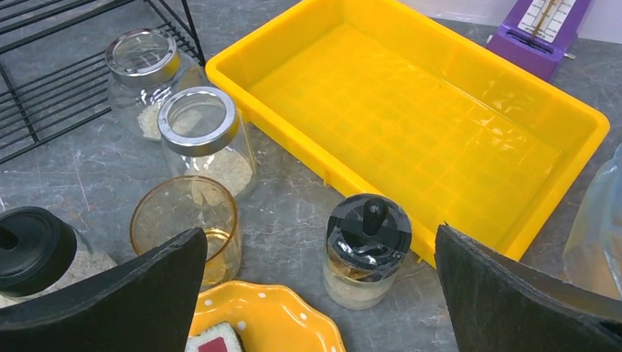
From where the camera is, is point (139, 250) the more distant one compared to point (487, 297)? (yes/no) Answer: Yes.
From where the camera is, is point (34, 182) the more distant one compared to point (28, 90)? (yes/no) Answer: No.
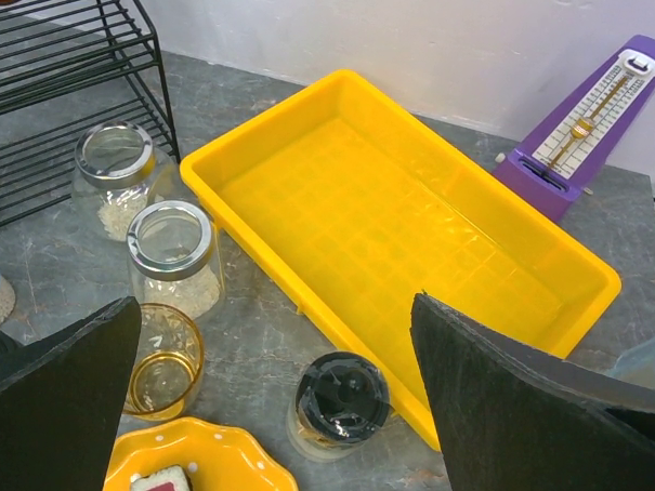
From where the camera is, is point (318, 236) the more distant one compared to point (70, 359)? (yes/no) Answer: Yes.
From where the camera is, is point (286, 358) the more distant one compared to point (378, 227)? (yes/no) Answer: No.
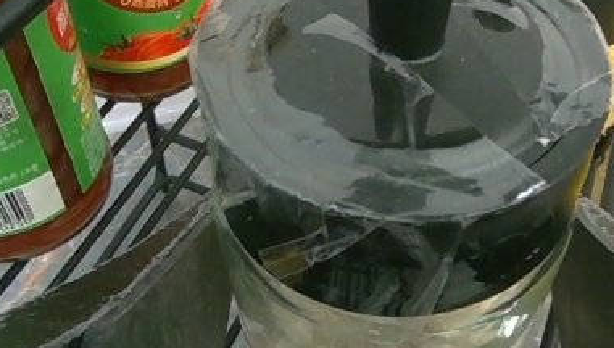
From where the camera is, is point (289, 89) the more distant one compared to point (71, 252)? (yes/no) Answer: No.
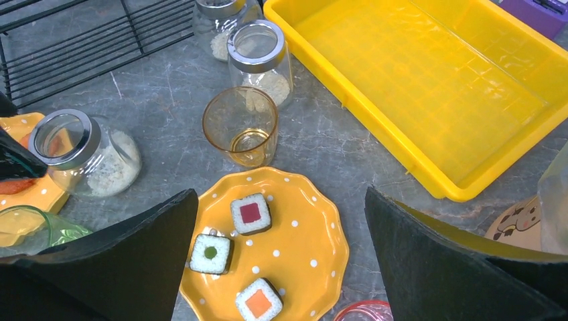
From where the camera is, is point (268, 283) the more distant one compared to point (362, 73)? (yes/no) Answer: No.
